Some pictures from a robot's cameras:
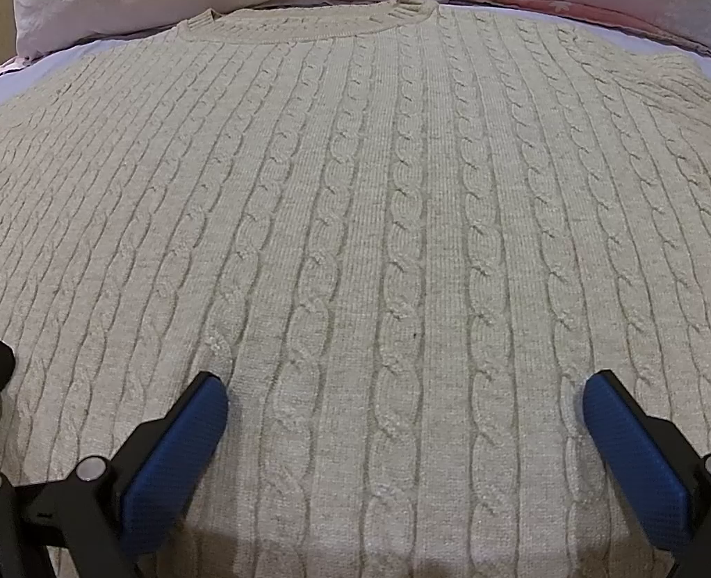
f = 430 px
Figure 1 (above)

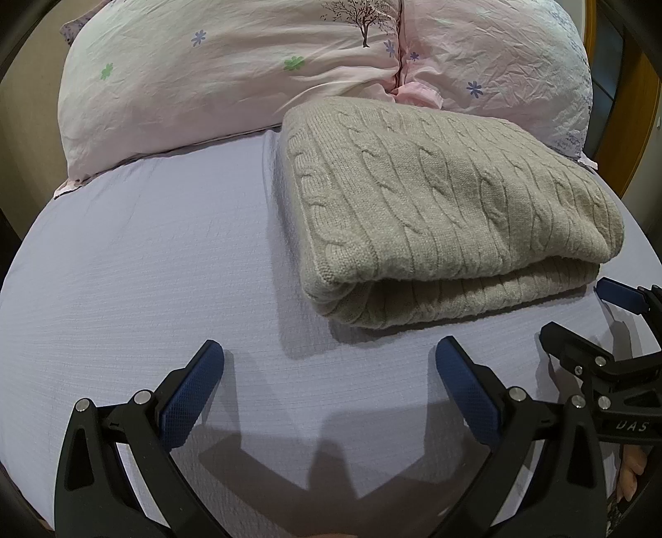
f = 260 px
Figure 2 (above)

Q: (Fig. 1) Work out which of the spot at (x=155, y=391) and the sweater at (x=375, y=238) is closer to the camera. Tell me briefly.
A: It looks like the spot at (x=155, y=391) is nearer.
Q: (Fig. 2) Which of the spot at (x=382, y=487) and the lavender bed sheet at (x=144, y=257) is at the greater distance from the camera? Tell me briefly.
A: the lavender bed sheet at (x=144, y=257)
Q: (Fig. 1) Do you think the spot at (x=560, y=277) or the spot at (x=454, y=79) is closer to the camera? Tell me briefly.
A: The closer one is the spot at (x=560, y=277).
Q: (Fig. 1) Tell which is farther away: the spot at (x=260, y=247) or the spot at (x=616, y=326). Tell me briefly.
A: It would be the spot at (x=260, y=247).
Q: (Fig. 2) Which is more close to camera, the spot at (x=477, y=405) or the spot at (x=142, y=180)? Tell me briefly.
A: The spot at (x=477, y=405) is the nearer one.
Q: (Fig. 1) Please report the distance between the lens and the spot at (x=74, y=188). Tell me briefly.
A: Depth: 0.19 m.
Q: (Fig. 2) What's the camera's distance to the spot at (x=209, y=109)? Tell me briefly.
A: 0.21 m.
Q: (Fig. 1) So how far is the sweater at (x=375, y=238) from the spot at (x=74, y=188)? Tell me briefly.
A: I get 0.17 m.
